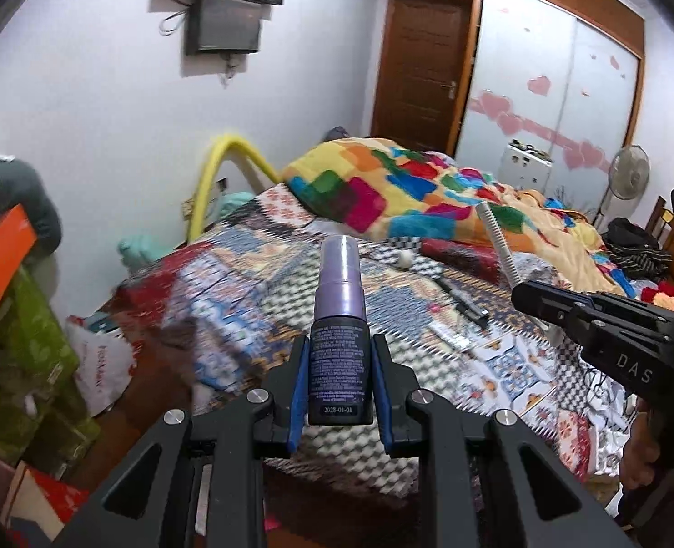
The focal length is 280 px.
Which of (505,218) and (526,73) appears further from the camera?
(526,73)

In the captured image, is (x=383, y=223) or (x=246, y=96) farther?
(x=246, y=96)

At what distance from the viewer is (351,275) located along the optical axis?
0.402ft

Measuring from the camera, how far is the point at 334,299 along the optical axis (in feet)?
0.374

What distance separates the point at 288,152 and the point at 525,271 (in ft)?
5.389

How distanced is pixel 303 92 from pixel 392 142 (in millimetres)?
916

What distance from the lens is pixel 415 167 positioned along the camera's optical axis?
100.5cm

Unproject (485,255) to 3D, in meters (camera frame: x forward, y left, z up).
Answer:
(0.623, -0.366, 0.047)

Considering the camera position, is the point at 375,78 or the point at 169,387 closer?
the point at 169,387

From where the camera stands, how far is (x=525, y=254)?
1.946ft

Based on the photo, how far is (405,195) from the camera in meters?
0.805

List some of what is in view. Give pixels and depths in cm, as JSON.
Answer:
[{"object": "bed", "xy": [259, 307], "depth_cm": 45.4}]

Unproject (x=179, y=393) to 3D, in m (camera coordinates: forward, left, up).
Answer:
(0.747, 0.514, -0.389)

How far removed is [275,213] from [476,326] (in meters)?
0.614

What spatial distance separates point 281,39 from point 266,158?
0.775 metres

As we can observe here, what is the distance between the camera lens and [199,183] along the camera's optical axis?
46.39 inches

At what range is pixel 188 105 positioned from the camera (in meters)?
0.924

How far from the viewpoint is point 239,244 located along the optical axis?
0.551 metres
